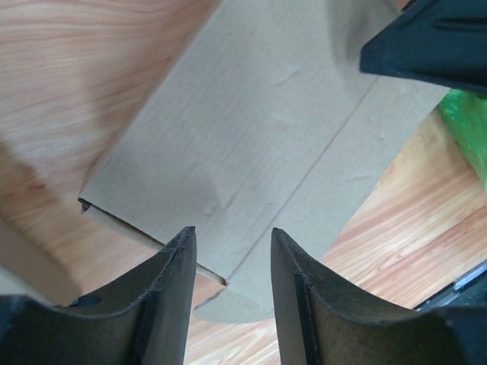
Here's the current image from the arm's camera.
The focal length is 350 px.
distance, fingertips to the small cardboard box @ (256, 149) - 5.0 cm
